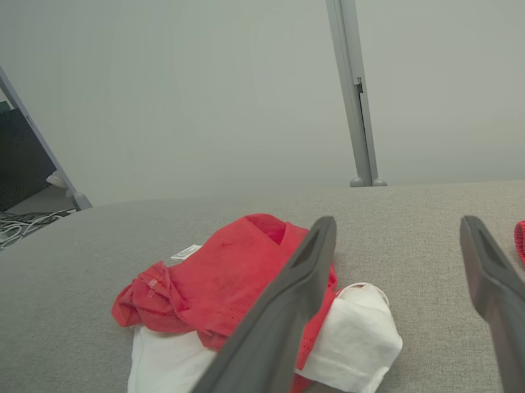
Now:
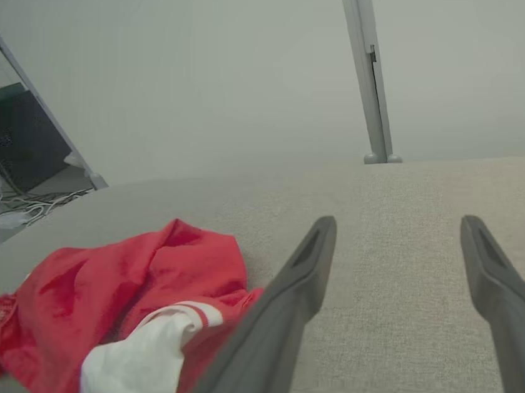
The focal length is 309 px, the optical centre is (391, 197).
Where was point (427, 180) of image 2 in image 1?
[408, 202]
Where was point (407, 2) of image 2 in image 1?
[391, 39]
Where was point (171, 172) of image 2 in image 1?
[158, 193]
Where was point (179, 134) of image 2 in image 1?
[169, 155]
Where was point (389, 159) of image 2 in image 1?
[374, 183]
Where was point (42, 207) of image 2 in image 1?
[20, 226]
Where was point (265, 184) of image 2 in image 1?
[254, 205]
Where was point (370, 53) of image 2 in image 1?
[357, 84]
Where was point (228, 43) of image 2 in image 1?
[222, 71]
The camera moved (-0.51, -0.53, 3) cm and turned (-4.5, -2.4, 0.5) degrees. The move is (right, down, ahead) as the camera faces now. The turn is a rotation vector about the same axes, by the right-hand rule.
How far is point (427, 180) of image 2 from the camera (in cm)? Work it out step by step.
Match in image 1: (408, 202)
Lens distortion: small
Corrected for the turn = (408, 202) rotated by (4.5, 2.4, -0.5) degrees = (421, 177)
Shift in x = 421 - 427 = -6 px, too small to triangulate
Estimated depth ≈ 42.7 cm
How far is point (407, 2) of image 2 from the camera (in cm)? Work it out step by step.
Match in image 1: (391, 39)
Lens distortion: small
Corrected for the turn = (391, 39) rotated by (4.5, 2.4, -0.5) degrees = (403, 7)
Shift in y = 7 - 2 = 5 px, too small to triangulate
Estimated depth ≈ 60.5 cm
